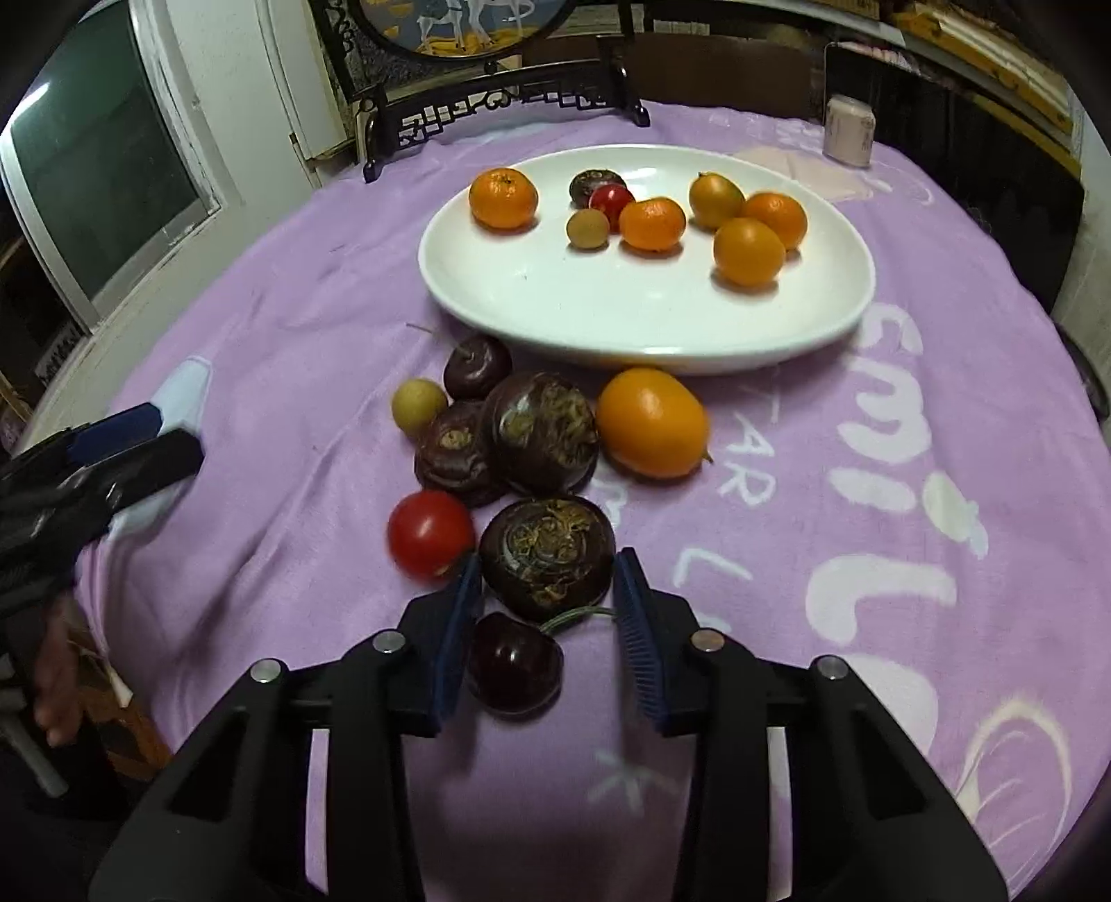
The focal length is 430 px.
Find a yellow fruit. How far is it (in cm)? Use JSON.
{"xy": [418, 407], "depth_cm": 15.9}
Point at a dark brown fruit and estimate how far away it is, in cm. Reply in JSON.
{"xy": [548, 556], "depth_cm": 11.6}
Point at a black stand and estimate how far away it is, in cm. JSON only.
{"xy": [485, 104], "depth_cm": 44.5}
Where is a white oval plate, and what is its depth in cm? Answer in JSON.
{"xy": [555, 305], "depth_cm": 20.2}
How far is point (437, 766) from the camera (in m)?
0.100
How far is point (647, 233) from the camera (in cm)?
20.4
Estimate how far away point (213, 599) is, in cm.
13.6
